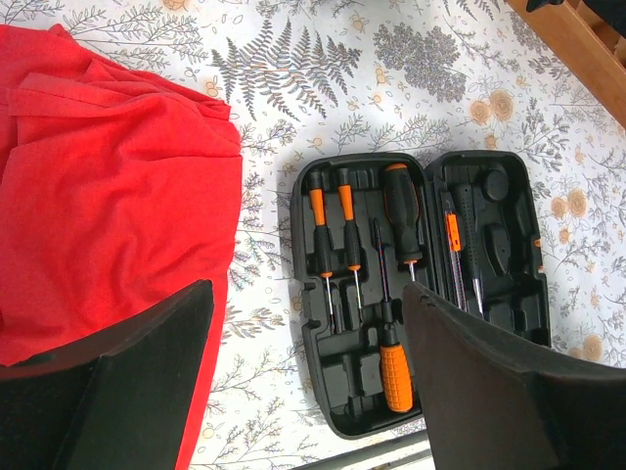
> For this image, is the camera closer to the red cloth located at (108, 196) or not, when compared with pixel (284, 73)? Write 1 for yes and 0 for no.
1
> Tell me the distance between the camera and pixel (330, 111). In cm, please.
37.8
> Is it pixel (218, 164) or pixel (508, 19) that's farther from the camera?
pixel (508, 19)
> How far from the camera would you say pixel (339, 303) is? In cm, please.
34.4
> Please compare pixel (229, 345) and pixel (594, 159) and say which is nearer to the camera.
pixel (229, 345)
